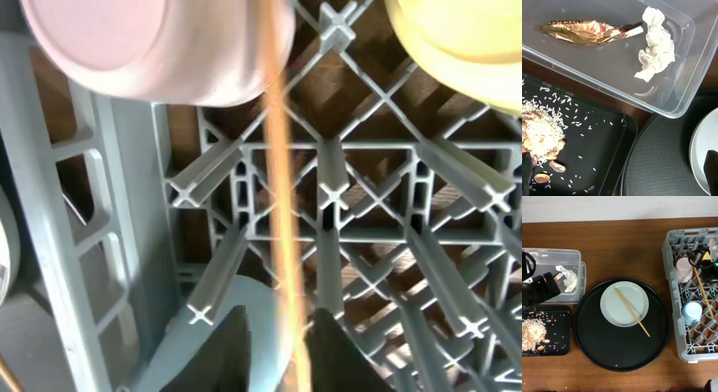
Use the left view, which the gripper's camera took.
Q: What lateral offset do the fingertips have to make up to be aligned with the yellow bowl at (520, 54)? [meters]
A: 0.067 meters right
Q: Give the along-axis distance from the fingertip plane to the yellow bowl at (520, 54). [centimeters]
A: 3.3 centimeters
